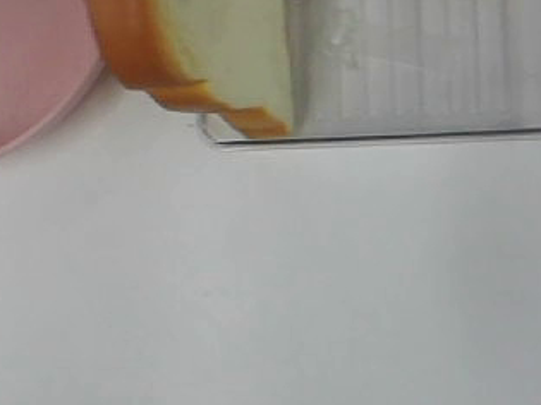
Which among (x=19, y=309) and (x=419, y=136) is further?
(x=19, y=309)

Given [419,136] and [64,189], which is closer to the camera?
[419,136]

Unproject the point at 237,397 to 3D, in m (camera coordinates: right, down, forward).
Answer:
(-0.014, 0.083, 0.363)

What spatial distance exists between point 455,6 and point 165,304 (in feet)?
0.568

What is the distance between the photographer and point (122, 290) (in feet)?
1.228

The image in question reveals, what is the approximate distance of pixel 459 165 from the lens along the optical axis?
0.349 metres

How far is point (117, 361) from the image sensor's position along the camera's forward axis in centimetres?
37.3

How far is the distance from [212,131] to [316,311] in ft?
0.293

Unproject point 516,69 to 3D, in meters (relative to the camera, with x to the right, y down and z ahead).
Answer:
(0.097, -0.053, 0.346)

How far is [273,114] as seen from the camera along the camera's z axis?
1.085 ft

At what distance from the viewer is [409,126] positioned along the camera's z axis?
0.353 m

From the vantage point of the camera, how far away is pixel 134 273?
37.4cm

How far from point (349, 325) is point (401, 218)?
4.9 cm

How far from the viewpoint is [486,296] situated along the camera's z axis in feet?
1.132

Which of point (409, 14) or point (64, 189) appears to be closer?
point (409, 14)

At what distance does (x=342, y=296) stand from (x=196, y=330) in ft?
0.213

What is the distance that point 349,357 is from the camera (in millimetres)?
354

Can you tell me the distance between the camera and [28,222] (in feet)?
1.260

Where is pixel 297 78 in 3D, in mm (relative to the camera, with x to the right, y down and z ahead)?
(11, -52, 362)

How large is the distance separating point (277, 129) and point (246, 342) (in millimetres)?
92
